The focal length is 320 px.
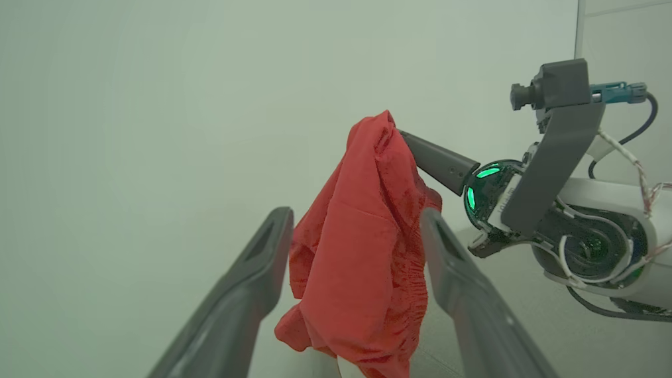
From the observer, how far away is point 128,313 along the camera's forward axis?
0.52m

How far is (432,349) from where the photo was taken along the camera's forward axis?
0.47 meters

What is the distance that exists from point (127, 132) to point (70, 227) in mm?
159

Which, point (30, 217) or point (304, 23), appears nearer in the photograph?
point (30, 217)

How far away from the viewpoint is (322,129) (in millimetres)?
695

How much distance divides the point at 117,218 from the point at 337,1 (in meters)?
0.54

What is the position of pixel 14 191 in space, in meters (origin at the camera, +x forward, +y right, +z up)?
(0.420, -0.422, -0.003)

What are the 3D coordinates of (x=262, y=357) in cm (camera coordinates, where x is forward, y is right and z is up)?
(68.3, -15.9, -37.0)

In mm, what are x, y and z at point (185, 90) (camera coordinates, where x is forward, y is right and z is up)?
(522, -237, 155)

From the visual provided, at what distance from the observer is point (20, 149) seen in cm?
41.8

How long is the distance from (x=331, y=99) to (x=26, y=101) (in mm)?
481

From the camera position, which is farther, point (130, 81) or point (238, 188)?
point (238, 188)

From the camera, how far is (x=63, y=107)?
0.44 metres

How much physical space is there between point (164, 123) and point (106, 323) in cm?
33.3

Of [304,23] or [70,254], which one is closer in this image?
[70,254]

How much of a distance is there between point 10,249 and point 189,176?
252 mm

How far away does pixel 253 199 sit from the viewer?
631mm

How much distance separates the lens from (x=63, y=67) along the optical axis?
43.0 centimetres

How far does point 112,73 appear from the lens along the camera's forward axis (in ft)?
1.52

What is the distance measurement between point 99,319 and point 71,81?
357mm

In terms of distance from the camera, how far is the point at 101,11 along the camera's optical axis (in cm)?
44.0
